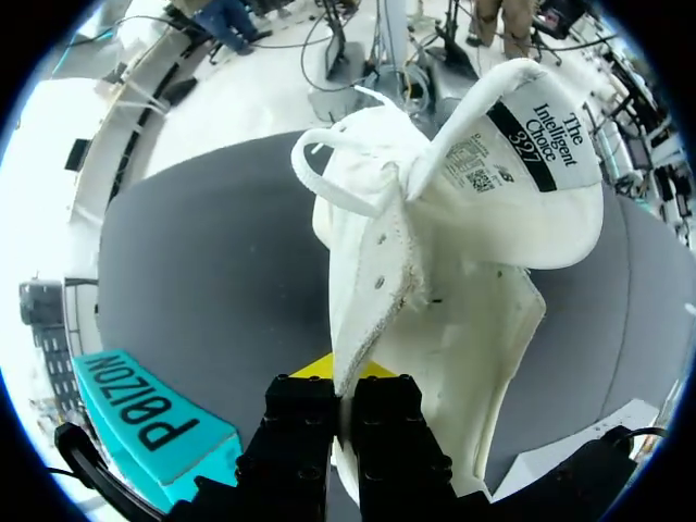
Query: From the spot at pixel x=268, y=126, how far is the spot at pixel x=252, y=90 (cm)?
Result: 52.6 centimetres
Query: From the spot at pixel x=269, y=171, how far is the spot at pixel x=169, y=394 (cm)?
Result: 38.8 centimetres
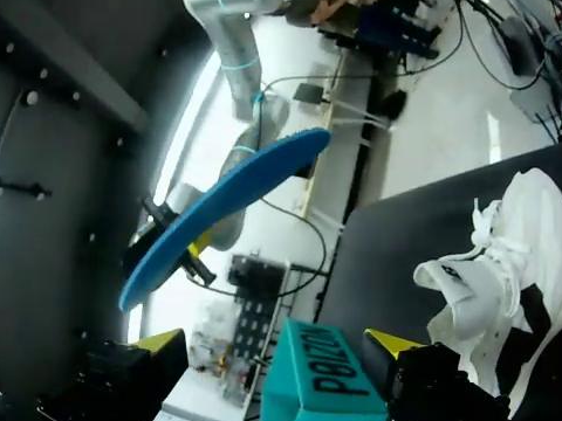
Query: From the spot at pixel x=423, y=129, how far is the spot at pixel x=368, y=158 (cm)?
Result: 141.3 centimetres
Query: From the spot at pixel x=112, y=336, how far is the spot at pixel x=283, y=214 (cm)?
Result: 313.6 centimetres
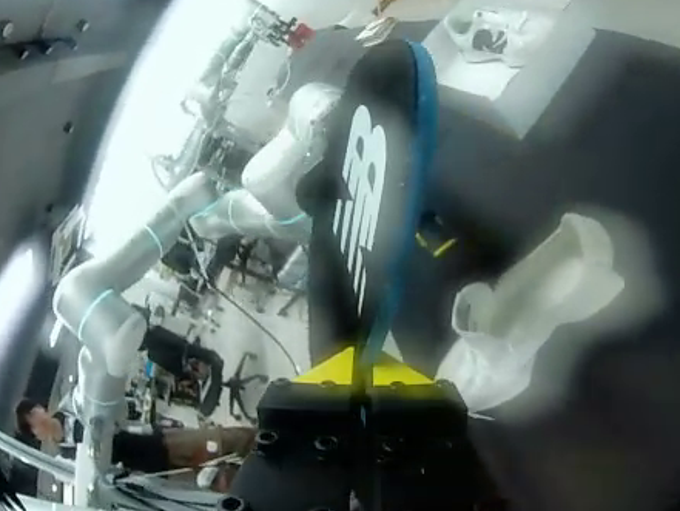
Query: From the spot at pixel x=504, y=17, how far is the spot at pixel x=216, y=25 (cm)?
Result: 428.9 centimetres
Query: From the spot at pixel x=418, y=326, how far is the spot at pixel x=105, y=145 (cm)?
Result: 508.2 centimetres
